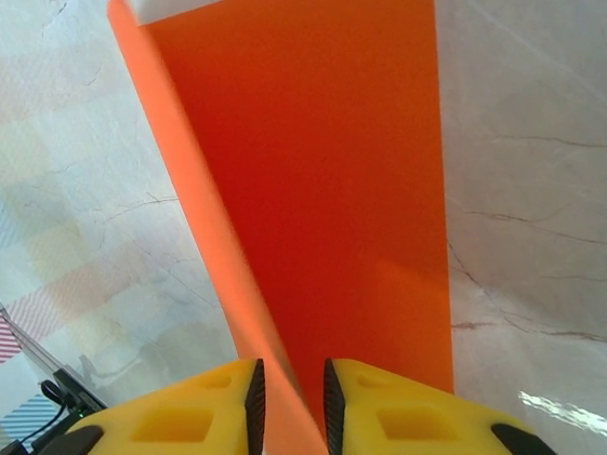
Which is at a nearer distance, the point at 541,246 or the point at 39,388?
the point at 541,246

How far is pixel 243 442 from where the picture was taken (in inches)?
2.73

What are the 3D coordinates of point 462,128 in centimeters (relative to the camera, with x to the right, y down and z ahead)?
(3.1, -2.0, 8.4)

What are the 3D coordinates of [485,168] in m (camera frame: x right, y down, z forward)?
(0.036, -0.012, 0.085)

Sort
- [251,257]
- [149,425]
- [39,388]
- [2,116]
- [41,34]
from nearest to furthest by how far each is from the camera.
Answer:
1. [149,425]
2. [251,257]
3. [41,34]
4. [2,116]
5. [39,388]

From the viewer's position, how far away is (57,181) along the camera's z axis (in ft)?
0.78

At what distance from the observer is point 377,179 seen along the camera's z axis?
0.10 m

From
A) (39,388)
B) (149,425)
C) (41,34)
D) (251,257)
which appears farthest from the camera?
(39,388)

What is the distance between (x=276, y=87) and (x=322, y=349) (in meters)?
0.08

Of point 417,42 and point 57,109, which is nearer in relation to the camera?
point 417,42

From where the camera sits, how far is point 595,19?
0.07 m

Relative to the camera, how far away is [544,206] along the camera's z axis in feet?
0.27

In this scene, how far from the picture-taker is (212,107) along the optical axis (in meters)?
0.12

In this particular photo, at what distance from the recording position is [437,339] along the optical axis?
11.2cm

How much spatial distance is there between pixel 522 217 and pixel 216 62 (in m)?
0.09

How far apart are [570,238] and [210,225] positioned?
109 mm

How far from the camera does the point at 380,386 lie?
0.08 meters

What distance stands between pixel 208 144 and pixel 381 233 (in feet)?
0.20

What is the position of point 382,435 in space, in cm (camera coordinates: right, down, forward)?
(1.1, 3.0, 6.2)

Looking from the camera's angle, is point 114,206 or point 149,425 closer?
point 149,425

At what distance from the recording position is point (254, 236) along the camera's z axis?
0.447 feet

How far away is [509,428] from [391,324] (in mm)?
54

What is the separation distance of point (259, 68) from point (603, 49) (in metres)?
0.07
